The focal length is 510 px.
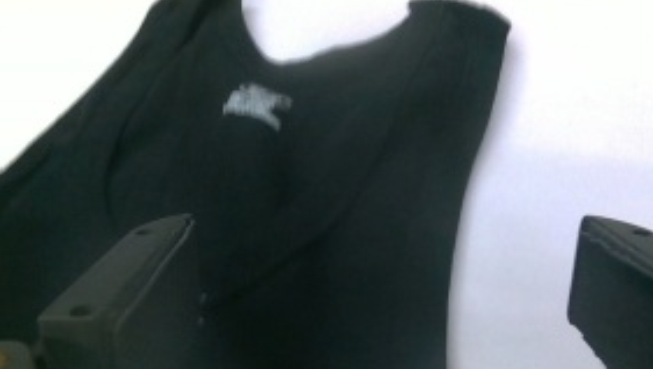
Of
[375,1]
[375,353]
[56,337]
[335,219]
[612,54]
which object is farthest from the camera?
[375,1]

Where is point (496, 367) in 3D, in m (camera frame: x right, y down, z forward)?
(0.050, 0.054, 0.145)

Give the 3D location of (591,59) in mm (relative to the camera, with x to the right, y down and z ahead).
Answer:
(116, -55, 220)

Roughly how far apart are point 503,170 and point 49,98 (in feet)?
0.790

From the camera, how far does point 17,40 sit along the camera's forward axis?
33.4 centimetres

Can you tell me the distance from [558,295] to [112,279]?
13.4 centimetres

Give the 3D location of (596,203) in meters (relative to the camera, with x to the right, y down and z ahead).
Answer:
(0.095, 0.007, 0.174)

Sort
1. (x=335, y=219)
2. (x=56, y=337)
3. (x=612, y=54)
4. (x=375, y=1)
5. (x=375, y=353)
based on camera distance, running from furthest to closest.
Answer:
(x=375, y=1), (x=612, y=54), (x=335, y=219), (x=375, y=353), (x=56, y=337)

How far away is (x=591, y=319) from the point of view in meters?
0.091

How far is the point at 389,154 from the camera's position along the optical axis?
0.653 ft

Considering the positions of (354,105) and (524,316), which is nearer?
(524,316)

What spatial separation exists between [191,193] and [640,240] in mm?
166

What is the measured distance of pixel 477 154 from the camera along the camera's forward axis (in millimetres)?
198

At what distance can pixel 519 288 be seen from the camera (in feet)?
0.524

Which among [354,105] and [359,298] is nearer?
[359,298]

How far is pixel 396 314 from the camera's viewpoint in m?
0.158

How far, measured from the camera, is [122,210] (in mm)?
212

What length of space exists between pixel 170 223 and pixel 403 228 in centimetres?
9.6

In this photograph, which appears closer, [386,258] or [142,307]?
[142,307]

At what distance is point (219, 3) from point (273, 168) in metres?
0.134

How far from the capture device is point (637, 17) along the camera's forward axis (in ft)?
0.760

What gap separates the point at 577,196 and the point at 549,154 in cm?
2.1

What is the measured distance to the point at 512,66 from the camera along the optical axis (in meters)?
0.227
